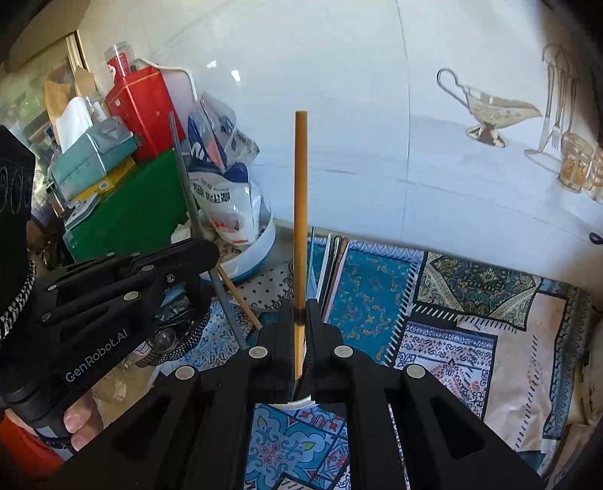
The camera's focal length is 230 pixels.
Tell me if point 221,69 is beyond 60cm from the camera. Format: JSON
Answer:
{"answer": false}
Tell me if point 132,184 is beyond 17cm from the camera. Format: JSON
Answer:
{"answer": true}
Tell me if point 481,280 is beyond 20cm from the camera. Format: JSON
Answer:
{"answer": true}
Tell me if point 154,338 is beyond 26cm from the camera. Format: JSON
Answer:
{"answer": true}
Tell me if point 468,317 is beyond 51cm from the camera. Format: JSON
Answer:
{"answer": false}
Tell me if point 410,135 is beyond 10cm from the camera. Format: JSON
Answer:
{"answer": true}
